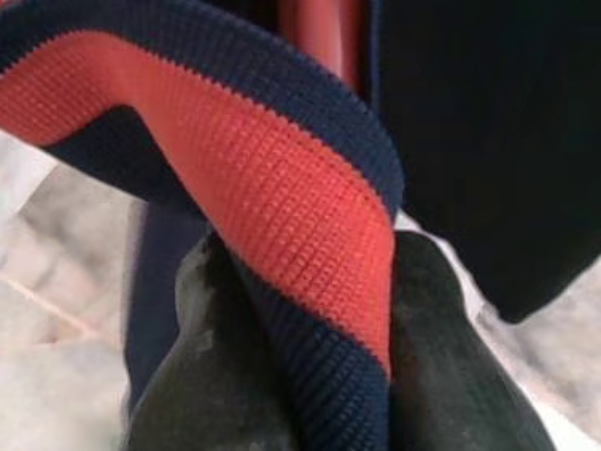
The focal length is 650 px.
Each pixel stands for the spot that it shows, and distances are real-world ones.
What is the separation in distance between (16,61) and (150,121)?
0.059 feet

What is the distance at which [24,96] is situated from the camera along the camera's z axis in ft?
0.236

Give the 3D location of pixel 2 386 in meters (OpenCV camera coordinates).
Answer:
(-0.346, 0.188, 0.726)

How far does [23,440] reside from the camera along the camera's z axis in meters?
0.693

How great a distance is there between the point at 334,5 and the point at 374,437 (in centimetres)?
5.4

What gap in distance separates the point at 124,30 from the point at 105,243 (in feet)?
2.734

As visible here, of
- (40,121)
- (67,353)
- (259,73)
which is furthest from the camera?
(67,353)

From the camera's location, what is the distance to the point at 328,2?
8.2 centimetres

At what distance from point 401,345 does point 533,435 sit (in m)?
0.014

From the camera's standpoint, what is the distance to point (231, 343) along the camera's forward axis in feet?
0.197

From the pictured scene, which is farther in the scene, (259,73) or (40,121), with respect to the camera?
(40,121)

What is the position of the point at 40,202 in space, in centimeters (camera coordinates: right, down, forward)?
(-36.4, -3.2, 88.1)

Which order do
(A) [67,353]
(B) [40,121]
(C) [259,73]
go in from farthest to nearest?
1. (A) [67,353]
2. (B) [40,121]
3. (C) [259,73]

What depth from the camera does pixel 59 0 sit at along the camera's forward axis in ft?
0.197

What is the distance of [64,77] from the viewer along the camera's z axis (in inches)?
2.71

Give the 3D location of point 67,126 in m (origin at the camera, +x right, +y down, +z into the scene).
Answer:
(-0.028, -0.012, 0.076)

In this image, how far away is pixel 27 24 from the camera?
63 millimetres

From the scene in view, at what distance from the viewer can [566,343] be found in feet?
2.796

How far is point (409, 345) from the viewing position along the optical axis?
0.063 metres

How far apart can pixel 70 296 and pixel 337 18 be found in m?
0.787

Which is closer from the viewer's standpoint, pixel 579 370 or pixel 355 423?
pixel 355 423

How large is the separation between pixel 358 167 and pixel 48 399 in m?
0.757

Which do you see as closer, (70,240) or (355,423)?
(355,423)
